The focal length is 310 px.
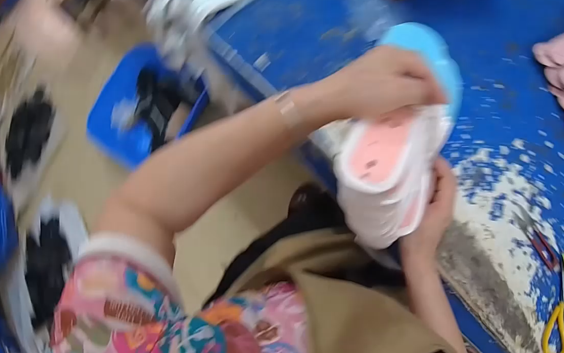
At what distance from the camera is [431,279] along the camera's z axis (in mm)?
339

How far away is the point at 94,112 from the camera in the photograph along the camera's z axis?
126.5cm

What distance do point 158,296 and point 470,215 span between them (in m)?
0.403

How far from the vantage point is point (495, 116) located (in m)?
0.407

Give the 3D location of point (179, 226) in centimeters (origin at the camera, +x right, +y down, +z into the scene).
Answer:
(-10.1, 4.7, 29.2)

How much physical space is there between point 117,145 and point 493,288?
1.442 metres

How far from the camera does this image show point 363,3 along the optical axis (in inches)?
19.87

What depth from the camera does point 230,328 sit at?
187mm

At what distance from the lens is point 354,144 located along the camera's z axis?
0.245 meters

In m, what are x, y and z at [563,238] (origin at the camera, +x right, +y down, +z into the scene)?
(0.438, 0.093, 0.335)

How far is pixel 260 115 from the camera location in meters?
0.263

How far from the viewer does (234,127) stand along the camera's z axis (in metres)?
0.263

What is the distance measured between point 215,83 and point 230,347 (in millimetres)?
737

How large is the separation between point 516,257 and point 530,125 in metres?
0.222

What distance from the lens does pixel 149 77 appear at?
4.420 ft

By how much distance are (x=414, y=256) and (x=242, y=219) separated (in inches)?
34.86

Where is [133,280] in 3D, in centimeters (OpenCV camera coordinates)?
(-10.6, 7.0, 19.4)
